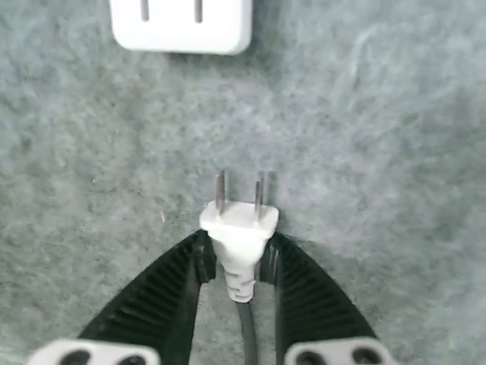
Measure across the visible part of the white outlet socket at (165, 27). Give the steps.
Actual size ~ 3.1 cm
Edges: (112, 27), (251, 27)
Apparent size = 251 - 112 = 139 px
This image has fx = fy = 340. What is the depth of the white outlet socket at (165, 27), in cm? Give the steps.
Depth = focal length * actual size / apparent size = 340 * 3.1 / 139 = 7.6 cm
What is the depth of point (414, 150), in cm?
10.0
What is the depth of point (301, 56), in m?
0.093
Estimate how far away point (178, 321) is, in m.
0.086
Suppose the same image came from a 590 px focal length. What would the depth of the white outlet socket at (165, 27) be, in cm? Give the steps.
Depth = focal length * actual size / apparent size = 590 * 3.1 / 139 = 13.2 cm
